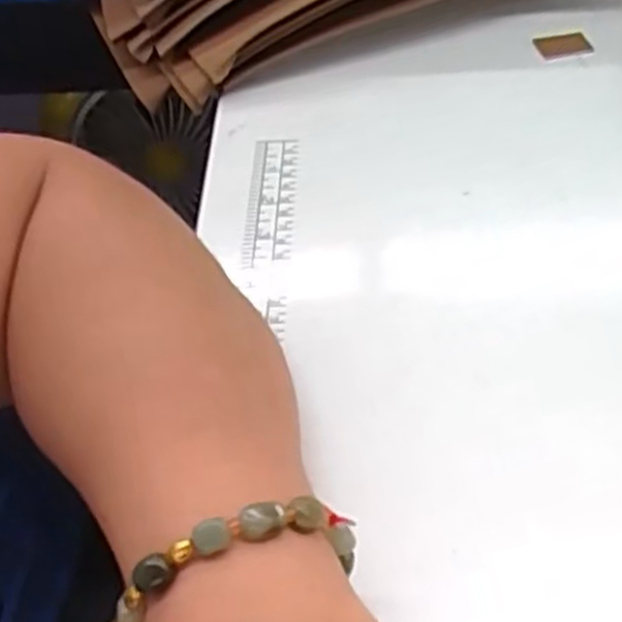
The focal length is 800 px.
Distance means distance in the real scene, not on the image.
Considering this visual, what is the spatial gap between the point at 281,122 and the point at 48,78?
22.1cm

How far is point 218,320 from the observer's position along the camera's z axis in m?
0.278

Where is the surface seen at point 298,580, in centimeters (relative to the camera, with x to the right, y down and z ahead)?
(-0.3, 7.2, 21.0)

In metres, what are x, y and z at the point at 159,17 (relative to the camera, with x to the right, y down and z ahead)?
(-0.081, -0.163, 0.476)

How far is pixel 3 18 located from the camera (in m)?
0.566

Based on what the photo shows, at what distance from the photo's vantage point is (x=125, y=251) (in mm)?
292

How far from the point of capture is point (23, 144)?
318 millimetres

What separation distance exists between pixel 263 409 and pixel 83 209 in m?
0.101

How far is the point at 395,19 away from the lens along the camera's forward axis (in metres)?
0.483

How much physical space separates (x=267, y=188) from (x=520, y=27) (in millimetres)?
203

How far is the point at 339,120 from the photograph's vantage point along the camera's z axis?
46.6 cm

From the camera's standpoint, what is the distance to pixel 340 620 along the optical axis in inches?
8.00

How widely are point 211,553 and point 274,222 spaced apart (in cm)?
21.2

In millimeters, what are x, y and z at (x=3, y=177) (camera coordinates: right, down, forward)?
(-106, -46, 304)

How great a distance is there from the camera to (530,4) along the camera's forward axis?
50.6 cm

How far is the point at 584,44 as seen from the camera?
1.576 feet
